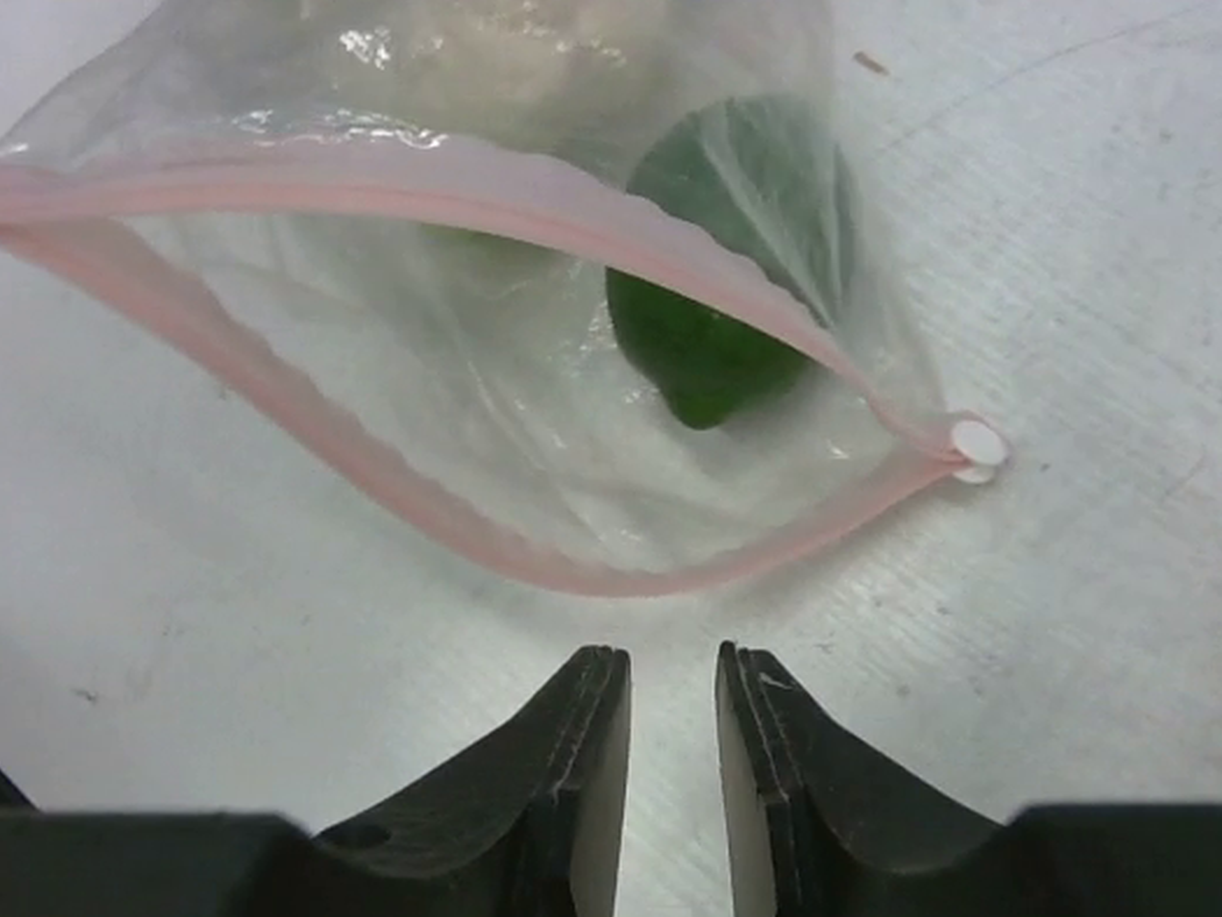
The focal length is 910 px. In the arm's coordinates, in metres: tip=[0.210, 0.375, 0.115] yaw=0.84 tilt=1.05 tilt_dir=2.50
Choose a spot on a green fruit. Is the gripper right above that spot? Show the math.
Green fruit: at (701, 364)
Where the gripper would land: (741, 687)
Offset right in the picture ≈ -0.007 m
Offset up in the picture ≈ 0.080 m
Picture right, in the arm's axes = (cos(yaw), sin(yaw)) = (cos(0.84), sin(0.84)) = (0.667, 0.745)
Picture up, in the arm's axes = (-sin(yaw), cos(yaw)) = (-0.745, 0.667)
Move = offset right × picture right + offset up × picture up = -0.007 × (0.667, 0.745) + 0.080 × (-0.745, 0.667) = (-0.064, 0.048) m
Goal = tip + move = (0.210, 0.375) + (-0.064, 0.048) = (0.146, 0.423) m
Length of the move = √((-0.064)² + 0.048²) = 0.080 m
Lined up (within 0.02 m)? 0.080 ≥ 0.02, so no
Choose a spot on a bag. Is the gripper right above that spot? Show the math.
Bag: at (357, 357)
Where the gripper would land: (741, 687)
Offset right in the picture ≈ -0.121 m
Offset up in the picture ≈ 0.101 m
Picture right, in the arm's axes = (cos(yaw), sin(yaw)) = (cos(0.84), sin(0.84)) = (0.667, 0.745)
Picture up, in the arm's axes = (-sin(yaw), cos(yaw)) = (-0.745, 0.667)
Move = offset right × picture right + offset up × picture up = -0.121 × (0.667, 0.745) + 0.101 × (-0.745, 0.667) = (-0.156, -0.023) m
Goal = tip + move = (0.210, 0.375) + (-0.156, -0.023) = (0.054, 0.352) m
Length of the move = √((-0.156)² + (-0.023)²) = 0.158 m
Lined up (within 0.02 m)? 0.158 ≥ 0.02, so no
